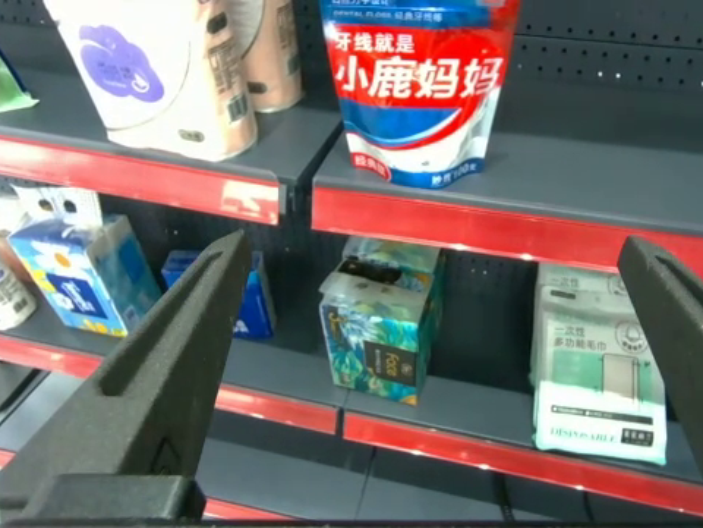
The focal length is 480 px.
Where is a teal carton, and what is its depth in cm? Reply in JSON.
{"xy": [85, 261], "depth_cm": 66.2}
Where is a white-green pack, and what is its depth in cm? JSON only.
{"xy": [599, 409], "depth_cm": 65.3}
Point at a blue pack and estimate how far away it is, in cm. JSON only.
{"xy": [254, 324], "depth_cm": 75.8}
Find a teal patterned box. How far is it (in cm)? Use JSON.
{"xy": [381, 317], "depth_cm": 59.2}
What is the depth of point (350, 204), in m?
0.437
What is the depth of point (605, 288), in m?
0.729
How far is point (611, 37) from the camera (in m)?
0.579
